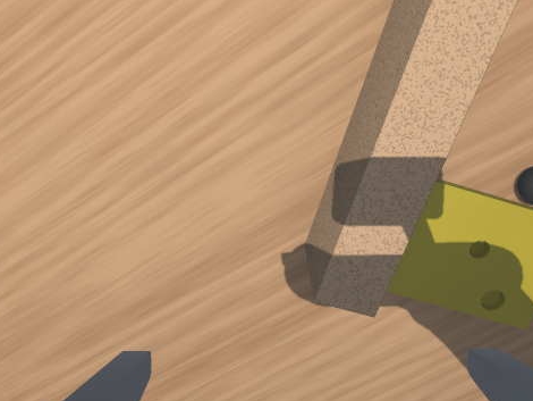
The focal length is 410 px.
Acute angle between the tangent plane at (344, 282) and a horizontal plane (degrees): 0
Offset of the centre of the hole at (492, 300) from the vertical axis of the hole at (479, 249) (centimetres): 4.5
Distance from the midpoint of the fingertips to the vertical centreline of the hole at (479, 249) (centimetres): 15.1
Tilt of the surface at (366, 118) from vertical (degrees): 0
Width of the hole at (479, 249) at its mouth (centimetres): 1.4
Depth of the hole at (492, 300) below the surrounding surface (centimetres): 0.7
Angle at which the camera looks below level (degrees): 69
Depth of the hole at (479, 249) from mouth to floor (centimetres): 0.8
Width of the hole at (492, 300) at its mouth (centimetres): 1.8
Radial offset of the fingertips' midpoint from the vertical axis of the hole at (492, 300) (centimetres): 18.5
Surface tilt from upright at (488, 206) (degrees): 90
